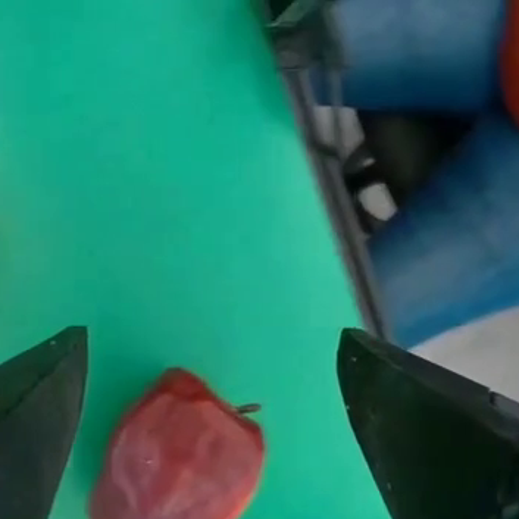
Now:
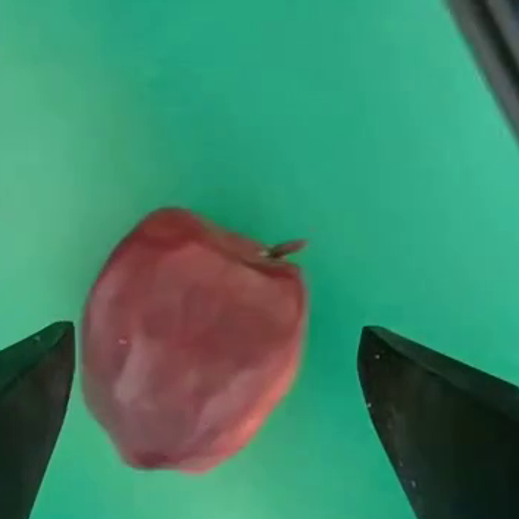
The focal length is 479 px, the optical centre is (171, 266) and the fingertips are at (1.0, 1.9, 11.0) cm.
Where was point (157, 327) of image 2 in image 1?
[176, 455]
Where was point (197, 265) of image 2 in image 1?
[206, 413]
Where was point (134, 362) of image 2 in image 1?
[157, 478]
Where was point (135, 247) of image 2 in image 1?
[166, 395]
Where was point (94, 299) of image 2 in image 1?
[129, 429]
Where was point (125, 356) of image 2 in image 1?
[151, 473]
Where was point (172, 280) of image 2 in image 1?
[188, 421]
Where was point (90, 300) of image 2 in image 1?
[124, 427]
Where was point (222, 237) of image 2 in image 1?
[217, 395]
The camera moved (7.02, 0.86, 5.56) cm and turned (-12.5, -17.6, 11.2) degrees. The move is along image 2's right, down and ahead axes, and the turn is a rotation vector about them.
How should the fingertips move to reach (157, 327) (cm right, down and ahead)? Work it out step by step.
In image 1: (176, 455)
Lens distortion: small
With the camera's turn undone = (176, 455) rotated by (12.5, 17.6, -11.2) degrees = (351, 331)
Disparity in x = 351 − 157 = 194 px
Pixels from centre = 351 − 171 = 180 px
Depth = (focal length × move right − pixels from centre × move ahead) / disparity = (479 × 7.02 − 180 × 5.56) / 194 = (3362.58 − 1000.8) / 194 = 2361.78 / 194 = 12.2 cm
Right of the camera = (x − centre x) × depth / focal length = (157 − 171) × 12.2 / 479 = -0.4 cm
Down from the camera = (y − centre y) × depth / focal length = (327 − 266) × 12.2 / 479 = 1.6 cm
From the fingertips = (right, down, depth) − fingertips = (-0.4, 1.6, 12.2) − (1.0, 1.9, 11.0) = (-1.4, -0.3, 1.2) cm
Between the fingers? maybe
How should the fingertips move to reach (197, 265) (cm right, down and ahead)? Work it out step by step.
In image 1: (206, 413)
Lens distortion: small
With the camera's turn undone = (206, 413) rotated by (12.5, 17.6, -11.2) degrees = (377, 287)
Disparity in x = 377 − 197 = 180 px
Pixels from centre = 377 − 171 = 206 px
Depth = (focal length × move right − pixels from centre × move ahead) / disparity = (479 × 7.02 − 206 × 5.56) / 180 = (3362.58 − 1145.36) / 180 = 2217.22 / 180 = 12.3 cm
Right of the camera = (x − centre x) × depth / focal length = (197 − 171) × 12.3 / 479 = 0.7 cm
Down from the camera = (y − centre y) × depth / focal length = (265 − 266) × 12.3 / 479 = 0.0 cm
From the fingertips = (right, down, depth) − fingertips = (0.7, 0.0, 12.3) − (1.0, 1.9, 11.0) = (-0.3, -1.9, 1.3) cm
Between the fingers? no
